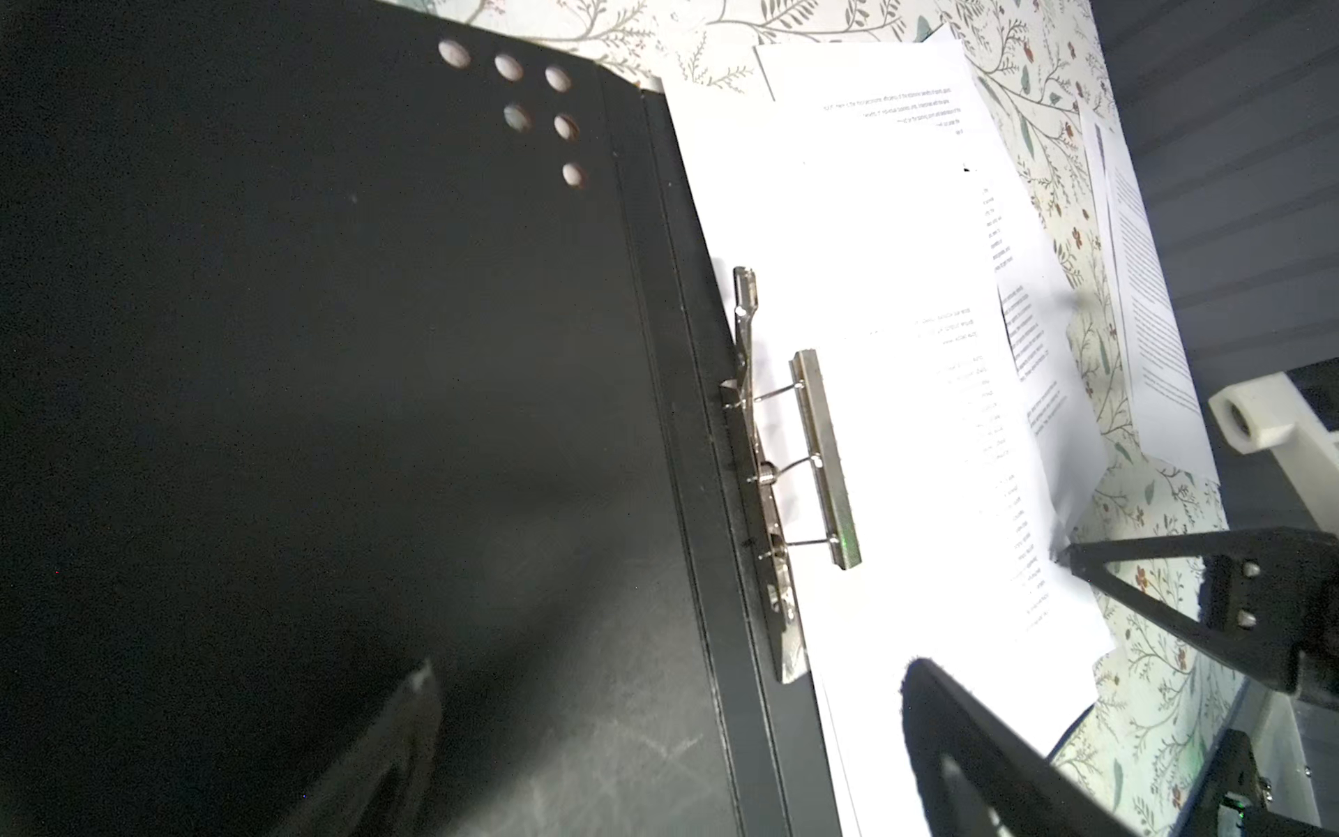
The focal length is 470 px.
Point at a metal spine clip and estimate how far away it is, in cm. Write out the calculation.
Pixel: (760, 475)
Endpoints: (738, 479), (839, 459)
Size in the image = sqrt((839 - 738)^2 + (479 - 459)^2) = 103 px
True size ≈ 3.3 cm
Depth = focal length * true size / size in the image = 470 * 3.3 / 103 = 15.1 cm
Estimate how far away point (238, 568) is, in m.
0.094
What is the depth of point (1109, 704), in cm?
28.5
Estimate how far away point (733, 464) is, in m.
0.162
